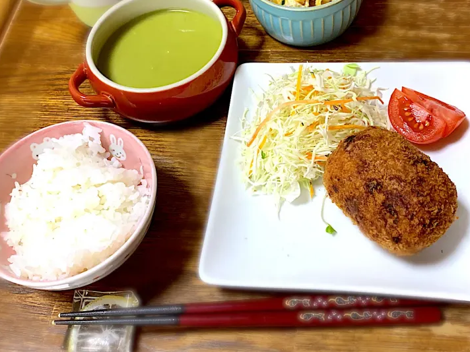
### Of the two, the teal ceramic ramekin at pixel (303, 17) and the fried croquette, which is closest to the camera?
The fried croquette

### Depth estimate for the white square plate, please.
17.9 in

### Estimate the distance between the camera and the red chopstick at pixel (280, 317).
17.2 in

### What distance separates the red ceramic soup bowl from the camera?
19.5 in

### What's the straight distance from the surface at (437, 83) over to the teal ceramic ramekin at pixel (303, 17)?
4.2 in

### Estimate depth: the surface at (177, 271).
18.5 in

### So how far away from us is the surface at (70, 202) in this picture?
18.1 in

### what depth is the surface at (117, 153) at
19.6 in

